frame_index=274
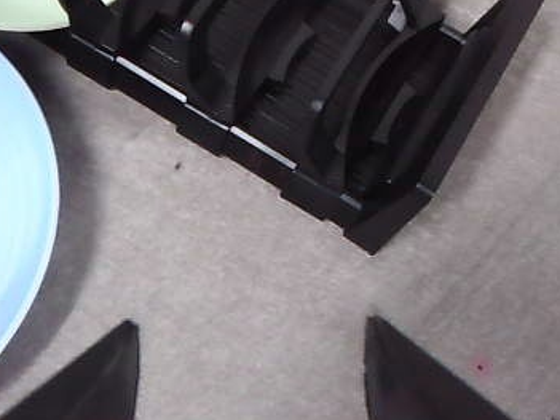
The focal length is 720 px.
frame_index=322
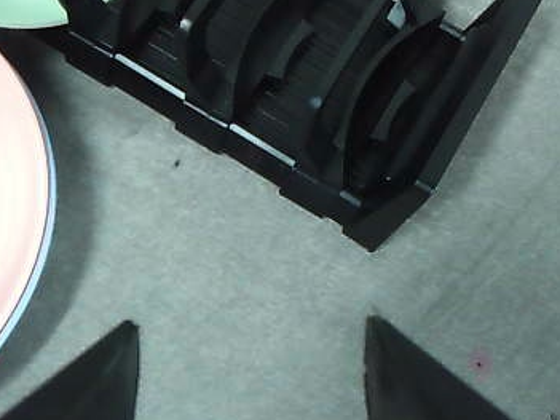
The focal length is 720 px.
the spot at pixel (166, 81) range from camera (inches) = 12
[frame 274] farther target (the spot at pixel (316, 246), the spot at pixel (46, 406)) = spot at pixel (316, 246)
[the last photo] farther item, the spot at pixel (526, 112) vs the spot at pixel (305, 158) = spot at pixel (526, 112)
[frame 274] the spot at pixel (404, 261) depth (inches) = 13
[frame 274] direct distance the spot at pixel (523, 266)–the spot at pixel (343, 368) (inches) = 4
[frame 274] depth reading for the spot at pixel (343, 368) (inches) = 12
